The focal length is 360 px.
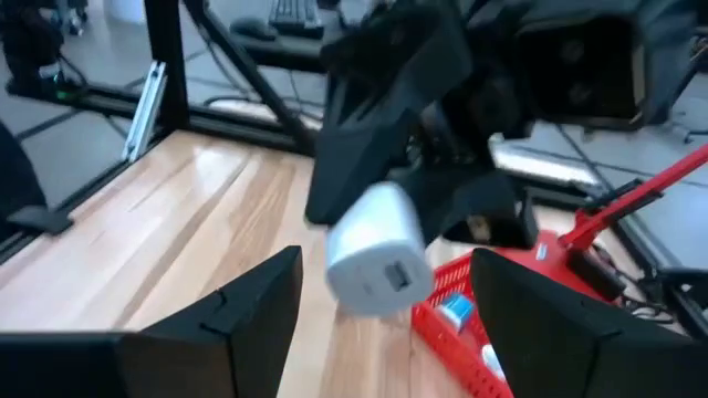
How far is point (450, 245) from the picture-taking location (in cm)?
46.8

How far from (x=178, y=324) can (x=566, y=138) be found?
153.09 inches

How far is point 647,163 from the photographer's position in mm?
3148

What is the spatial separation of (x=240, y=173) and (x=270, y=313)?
474 mm

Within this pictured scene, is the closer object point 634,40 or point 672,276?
point 634,40

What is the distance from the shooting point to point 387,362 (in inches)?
12.78

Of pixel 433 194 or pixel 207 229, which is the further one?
pixel 207 229

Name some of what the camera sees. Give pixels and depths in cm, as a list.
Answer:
- white charger (376, 257): 9.7 cm

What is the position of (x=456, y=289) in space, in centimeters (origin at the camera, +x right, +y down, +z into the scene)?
(10.9, 9.5, 38.5)

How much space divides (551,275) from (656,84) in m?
0.342

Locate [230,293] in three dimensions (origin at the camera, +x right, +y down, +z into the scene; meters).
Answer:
(-0.025, 0.019, 0.074)

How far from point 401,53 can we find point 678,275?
0.525 m

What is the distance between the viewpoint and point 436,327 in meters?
0.327

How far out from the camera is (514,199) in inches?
6.31

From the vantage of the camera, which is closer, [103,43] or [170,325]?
[170,325]

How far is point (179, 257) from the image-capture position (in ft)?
1.250

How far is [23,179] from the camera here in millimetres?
420

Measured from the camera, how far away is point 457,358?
30.9cm
